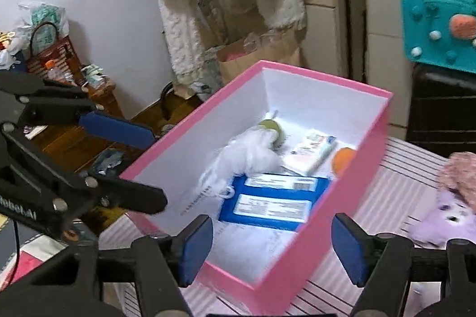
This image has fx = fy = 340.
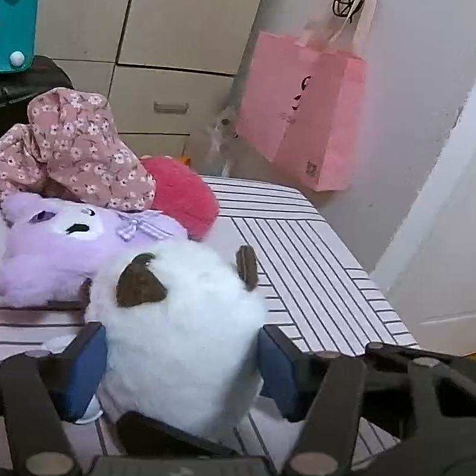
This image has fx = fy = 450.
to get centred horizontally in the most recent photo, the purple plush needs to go right.
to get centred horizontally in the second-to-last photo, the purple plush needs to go left.
